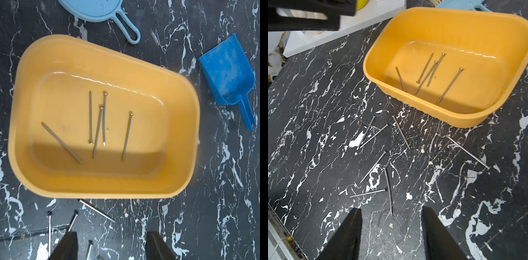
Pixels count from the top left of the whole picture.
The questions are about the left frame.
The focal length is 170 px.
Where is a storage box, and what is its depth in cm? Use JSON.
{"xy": [23, 101], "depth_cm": 18.2}
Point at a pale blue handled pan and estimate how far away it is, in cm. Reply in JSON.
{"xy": [93, 6], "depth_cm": 24.9}
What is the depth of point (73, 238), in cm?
8.5
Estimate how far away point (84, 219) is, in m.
0.260
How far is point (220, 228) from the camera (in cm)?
37.4
